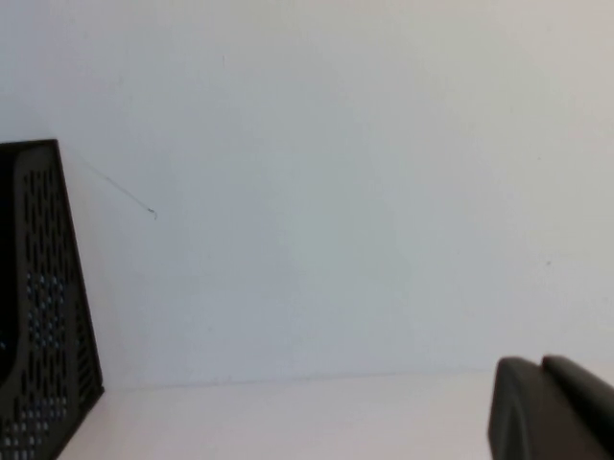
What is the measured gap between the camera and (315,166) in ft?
1.839

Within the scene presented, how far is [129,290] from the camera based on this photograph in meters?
0.602

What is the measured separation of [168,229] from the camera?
0.583 metres

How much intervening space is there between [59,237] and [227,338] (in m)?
0.194

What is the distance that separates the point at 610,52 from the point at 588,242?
0.177 metres

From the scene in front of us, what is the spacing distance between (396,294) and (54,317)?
12.92 inches

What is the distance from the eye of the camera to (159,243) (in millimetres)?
587

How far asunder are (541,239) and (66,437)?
48.7cm

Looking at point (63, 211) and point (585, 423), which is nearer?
point (585, 423)

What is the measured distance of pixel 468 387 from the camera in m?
0.578

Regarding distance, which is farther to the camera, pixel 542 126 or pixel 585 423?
pixel 542 126

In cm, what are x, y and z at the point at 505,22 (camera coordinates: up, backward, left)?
(19.5, -52.0, -17.7)

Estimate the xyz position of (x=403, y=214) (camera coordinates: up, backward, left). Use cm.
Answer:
(2.8, -57.0, -9.6)

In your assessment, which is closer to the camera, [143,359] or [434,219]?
[434,219]

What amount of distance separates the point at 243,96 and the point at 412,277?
24.2 cm

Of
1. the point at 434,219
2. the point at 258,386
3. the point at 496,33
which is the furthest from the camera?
the point at 258,386

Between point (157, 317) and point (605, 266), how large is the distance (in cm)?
45.3

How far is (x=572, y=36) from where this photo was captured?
0.521 metres

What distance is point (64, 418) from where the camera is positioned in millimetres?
542

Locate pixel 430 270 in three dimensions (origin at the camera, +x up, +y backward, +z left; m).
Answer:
(-0.028, -0.584, -0.126)

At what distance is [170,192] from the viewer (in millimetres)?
573

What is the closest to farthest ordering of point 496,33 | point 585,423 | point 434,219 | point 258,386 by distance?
point 585,423, point 496,33, point 434,219, point 258,386

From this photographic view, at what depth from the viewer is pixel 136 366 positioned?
624 millimetres
